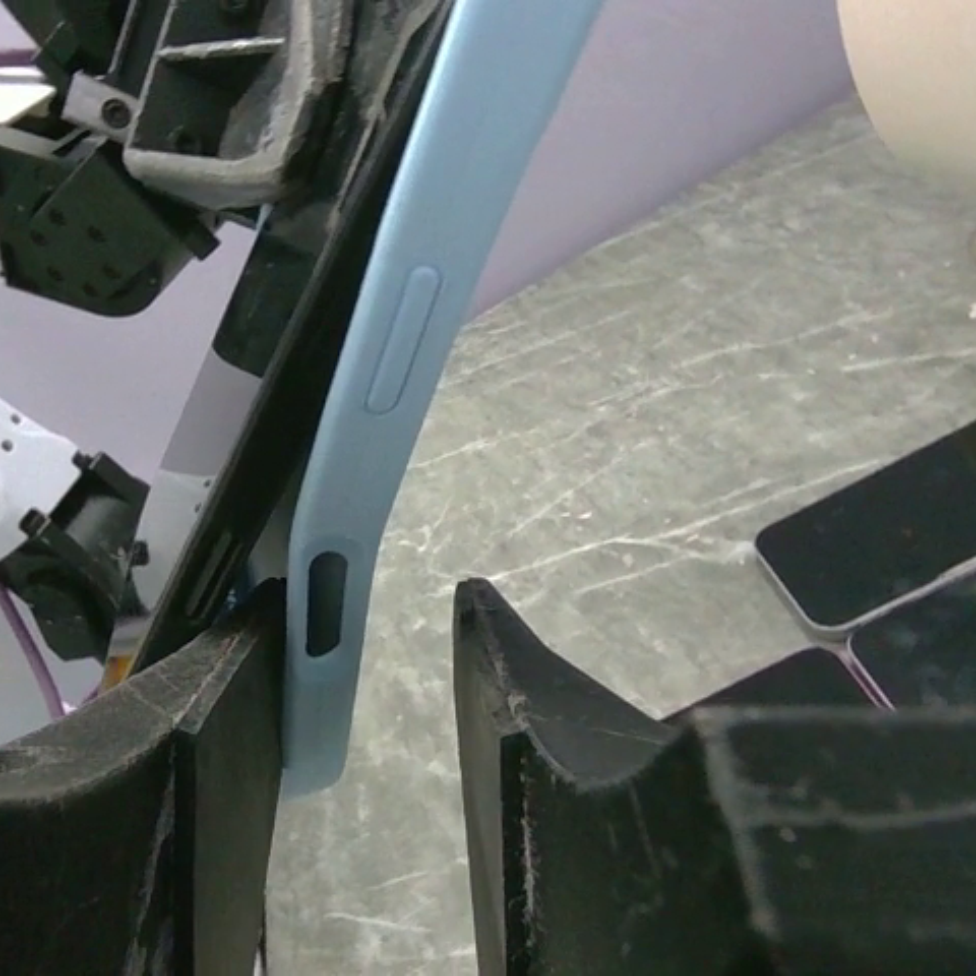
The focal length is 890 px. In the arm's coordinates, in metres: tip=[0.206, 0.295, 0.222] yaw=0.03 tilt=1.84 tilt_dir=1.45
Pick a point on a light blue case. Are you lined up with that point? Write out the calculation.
Light blue case: pixel (474, 100)
Going straight down, the gripper lands: below the image
Error right in the image ≈ 0.048 m
Error up in the image ≈ -0.021 m (measured parallel to the ground, though from here the point appears above the landing spot)
Image right, in the arm's axes = (cos(yaw), sin(yaw)) = (cos(0.03), sin(0.03)) = (1.000, 0.030)
Image up, in the arm's axes = (-sin(yaw), cos(yaw)) = (-0.030, 1.000)
Move = error right × image right + error up × image up = 0.048 × (1.000, 0.030) + (-0.021) × (-0.030, 1.000) = (0.049, -0.020) m
Target = tip + move = (0.206, 0.295) + (0.049, -0.020) = (0.255, 0.275) m
Distance to move = √(0.049² + (-0.020)²) = 0.053 m
Lined up (within 0.02 m)? 0.053 ≥ 0.02, so no
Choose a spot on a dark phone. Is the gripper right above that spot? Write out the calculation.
Dark phone: pixel (810, 680)
Going straight down, the gripper lands: below the image
Error right in the image ≈ 0.068 m
Error up in the image ≈ 0.121 m
Image right, in the arm's axes = (cos(yaw), sin(yaw)) = (cos(0.03), sin(0.03)) = (1.000, 0.030)
Image up, in the arm's axes = (-sin(yaw), cos(yaw)) = (-0.030, 1.000)
Move = error right × image right + error up × image up = 0.068 × (1.000, 0.030) + 0.121 × (-0.030, 1.000) = (0.064, 0.123) m
Target = tip + move = (0.206, 0.295) + (0.064, 0.123) = (0.270, 0.418) m
Distance to move = √(0.064² + 0.123²) = 0.139 m
Lined up (within 0.02 m)? 0.139 ≥ 0.02, so no
